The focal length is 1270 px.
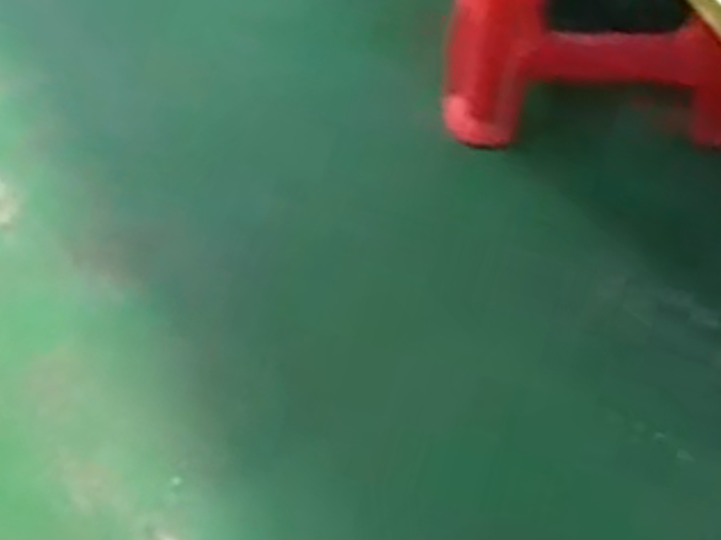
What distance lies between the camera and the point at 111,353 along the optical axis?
1512mm

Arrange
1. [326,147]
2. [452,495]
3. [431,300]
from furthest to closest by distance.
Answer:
[326,147], [431,300], [452,495]

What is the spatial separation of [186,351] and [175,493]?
0.175 meters

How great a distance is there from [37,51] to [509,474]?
2.901 ft

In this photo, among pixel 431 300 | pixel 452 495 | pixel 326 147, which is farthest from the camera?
pixel 326 147

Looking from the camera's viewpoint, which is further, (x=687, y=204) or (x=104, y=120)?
(x=104, y=120)

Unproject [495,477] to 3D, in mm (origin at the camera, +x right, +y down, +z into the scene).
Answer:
(150, 230, 1410)

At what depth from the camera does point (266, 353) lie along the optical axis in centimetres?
149.8

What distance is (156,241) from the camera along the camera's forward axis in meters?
1.603

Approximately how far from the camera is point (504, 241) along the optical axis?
159.5 cm

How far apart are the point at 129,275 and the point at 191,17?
1.507ft

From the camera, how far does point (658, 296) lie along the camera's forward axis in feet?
5.027

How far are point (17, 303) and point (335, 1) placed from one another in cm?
63.1

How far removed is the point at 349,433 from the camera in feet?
4.719

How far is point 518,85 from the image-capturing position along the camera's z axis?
1.556 metres

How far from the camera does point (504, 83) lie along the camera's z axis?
1543 mm

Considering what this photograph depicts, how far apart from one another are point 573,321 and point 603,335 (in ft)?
0.130

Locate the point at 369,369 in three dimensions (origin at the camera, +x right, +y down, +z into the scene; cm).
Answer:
(1.2, 11.5, 148.4)

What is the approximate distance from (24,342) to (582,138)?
0.719 metres

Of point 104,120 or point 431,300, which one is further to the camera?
point 104,120

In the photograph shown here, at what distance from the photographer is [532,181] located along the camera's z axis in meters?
1.627

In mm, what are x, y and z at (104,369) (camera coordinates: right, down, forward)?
(-289, 113, 1501)
